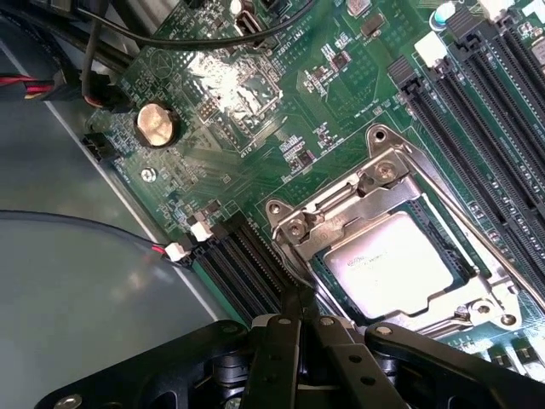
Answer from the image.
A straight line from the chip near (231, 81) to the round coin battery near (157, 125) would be 1.7 inches long.
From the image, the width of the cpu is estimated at 1.7 inches.
